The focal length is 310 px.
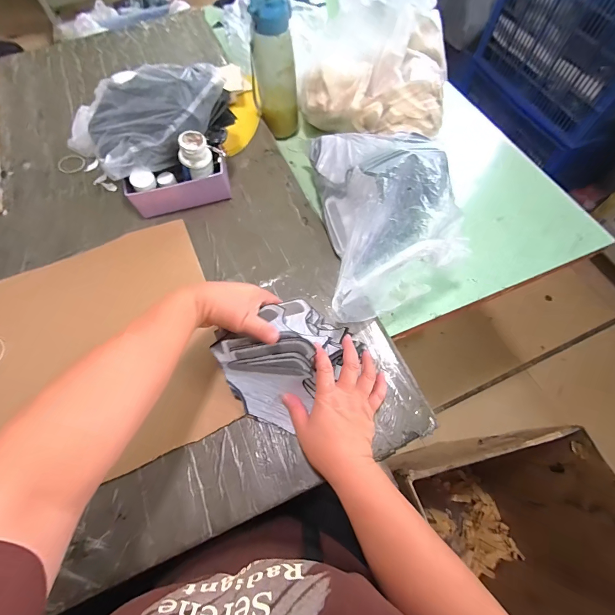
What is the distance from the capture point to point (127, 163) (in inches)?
19.58

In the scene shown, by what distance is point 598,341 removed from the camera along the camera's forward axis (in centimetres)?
121.6

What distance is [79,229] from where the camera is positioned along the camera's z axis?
564mm

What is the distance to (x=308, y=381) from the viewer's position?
0.385 m

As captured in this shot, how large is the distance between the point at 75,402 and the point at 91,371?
0.028 meters

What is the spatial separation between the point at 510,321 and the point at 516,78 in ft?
3.189

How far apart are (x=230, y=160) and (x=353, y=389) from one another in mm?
497

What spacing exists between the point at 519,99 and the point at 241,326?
1.518 metres

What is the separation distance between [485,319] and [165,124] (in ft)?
3.784

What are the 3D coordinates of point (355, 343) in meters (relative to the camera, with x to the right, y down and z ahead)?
(0.065, 0.049, 0.423)

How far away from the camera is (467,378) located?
1.150m

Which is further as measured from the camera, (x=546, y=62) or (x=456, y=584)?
(x=546, y=62)

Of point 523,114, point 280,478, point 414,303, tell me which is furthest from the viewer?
point 523,114

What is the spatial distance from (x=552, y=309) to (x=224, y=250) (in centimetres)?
138.6

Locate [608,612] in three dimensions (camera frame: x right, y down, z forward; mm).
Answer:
(540, 548, 559)

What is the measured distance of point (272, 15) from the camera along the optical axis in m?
0.519

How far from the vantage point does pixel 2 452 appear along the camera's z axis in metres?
0.219

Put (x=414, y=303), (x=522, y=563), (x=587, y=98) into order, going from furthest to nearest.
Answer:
(x=587, y=98) → (x=522, y=563) → (x=414, y=303)

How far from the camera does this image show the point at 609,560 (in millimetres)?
534

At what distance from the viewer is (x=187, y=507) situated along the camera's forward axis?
1.212ft

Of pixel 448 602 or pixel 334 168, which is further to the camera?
pixel 334 168

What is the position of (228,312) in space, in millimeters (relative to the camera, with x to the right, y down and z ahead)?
(-90, 6, 355)
